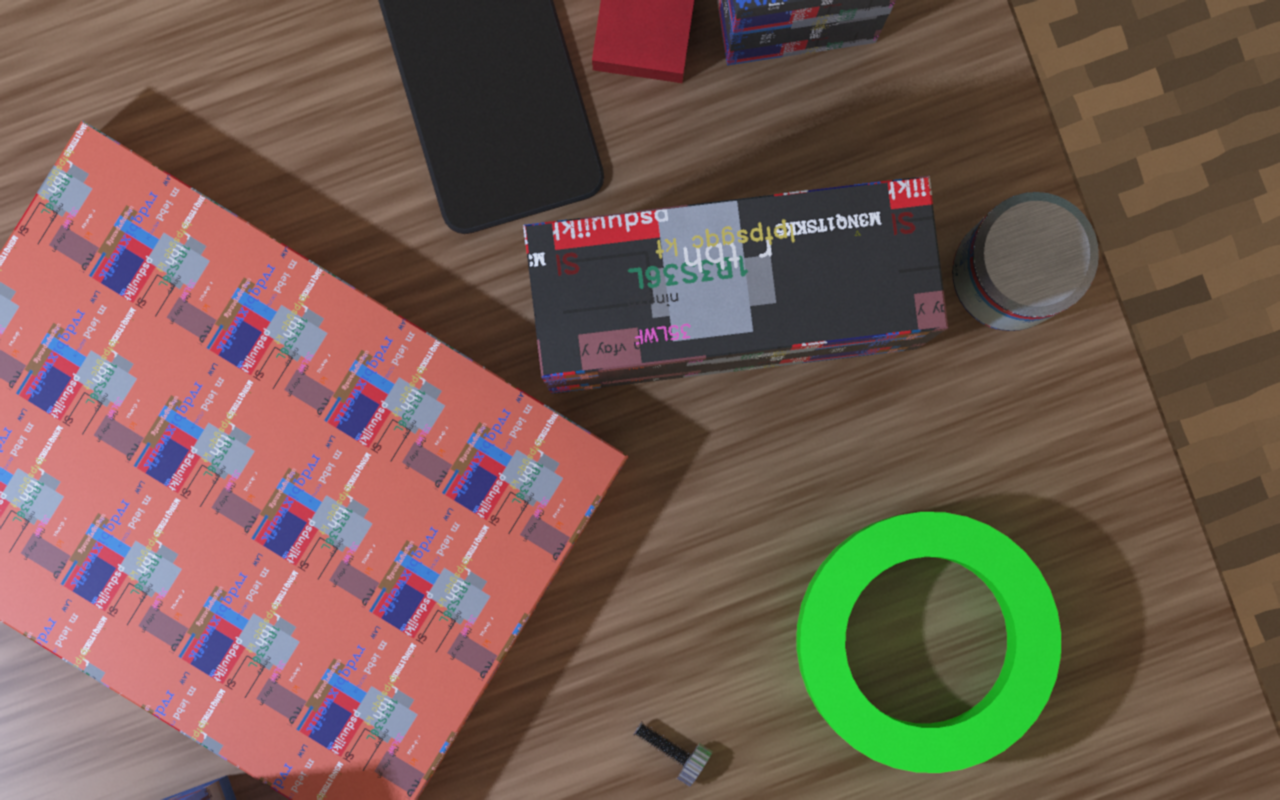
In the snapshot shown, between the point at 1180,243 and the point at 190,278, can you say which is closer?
the point at 190,278

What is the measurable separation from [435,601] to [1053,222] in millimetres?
320

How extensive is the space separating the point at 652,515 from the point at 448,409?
0.116 m

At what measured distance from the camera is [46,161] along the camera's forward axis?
1957 millimetres

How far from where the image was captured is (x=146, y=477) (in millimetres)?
1896

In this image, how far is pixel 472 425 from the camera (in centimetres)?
189.7

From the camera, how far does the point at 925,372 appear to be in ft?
6.411

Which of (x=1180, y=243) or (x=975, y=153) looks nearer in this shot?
(x=975, y=153)

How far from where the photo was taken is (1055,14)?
2889 millimetres

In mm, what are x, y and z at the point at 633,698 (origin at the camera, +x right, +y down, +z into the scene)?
(-3, 135, 1949)

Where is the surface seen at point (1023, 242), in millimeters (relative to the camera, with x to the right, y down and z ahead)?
(163, -67, 1822)

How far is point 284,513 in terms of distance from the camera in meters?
1.896

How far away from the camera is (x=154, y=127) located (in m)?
1.958

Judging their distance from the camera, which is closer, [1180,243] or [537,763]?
[537,763]

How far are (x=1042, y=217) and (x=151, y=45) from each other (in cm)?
42.5

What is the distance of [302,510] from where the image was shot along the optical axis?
189.6 centimetres

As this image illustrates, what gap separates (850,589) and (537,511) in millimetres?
143
